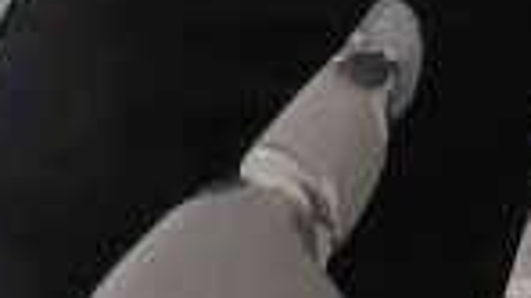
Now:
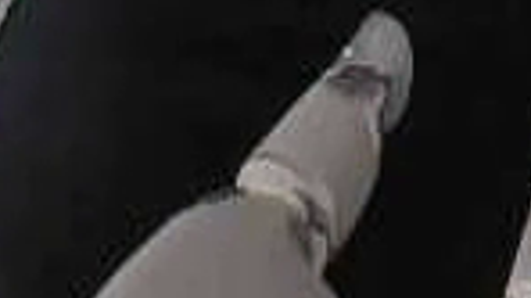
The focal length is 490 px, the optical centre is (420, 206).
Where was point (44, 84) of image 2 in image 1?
[55, 58]
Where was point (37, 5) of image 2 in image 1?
out of view
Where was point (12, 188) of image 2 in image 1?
[19, 161]
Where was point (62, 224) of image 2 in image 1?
[68, 201]
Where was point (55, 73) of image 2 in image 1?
[66, 48]
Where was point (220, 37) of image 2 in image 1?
[233, 22]
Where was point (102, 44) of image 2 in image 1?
[114, 22]
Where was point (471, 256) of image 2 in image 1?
[478, 262]
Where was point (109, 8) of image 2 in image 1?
out of view
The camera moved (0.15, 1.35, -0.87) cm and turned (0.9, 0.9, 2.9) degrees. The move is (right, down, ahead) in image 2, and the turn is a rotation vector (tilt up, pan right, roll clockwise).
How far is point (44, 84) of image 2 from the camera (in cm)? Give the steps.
Match in image 1: (55, 58)
Lens distortion: too large to triangulate
Depth: about 103.2 cm
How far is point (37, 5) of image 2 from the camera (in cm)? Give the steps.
Match in image 1: out of view, so can't triangulate
Depth: about 115.3 cm
